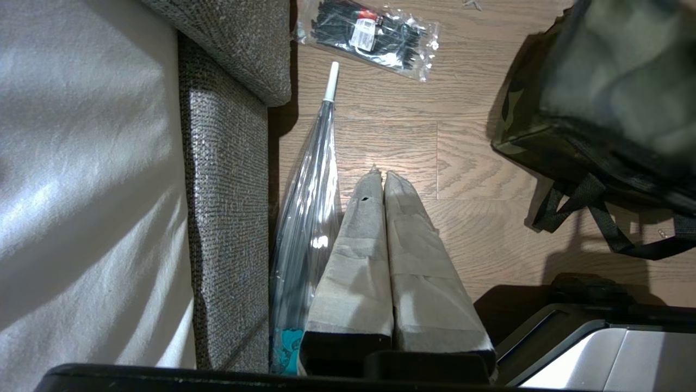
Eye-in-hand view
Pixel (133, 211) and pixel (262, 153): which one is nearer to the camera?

pixel (133, 211)

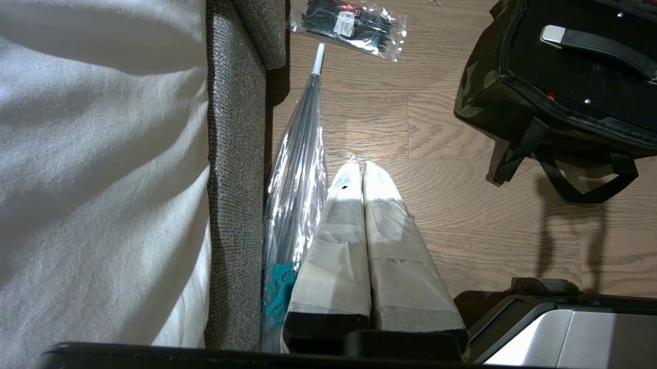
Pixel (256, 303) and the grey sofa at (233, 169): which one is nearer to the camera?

the grey sofa at (233, 169)

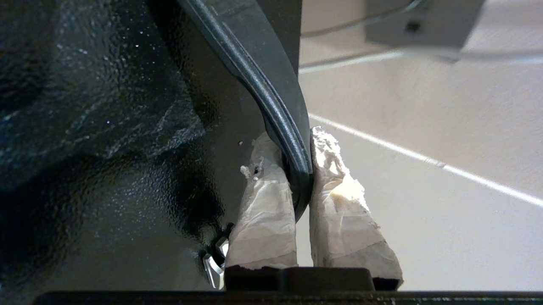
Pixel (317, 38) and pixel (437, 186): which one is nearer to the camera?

pixel (317, 38)

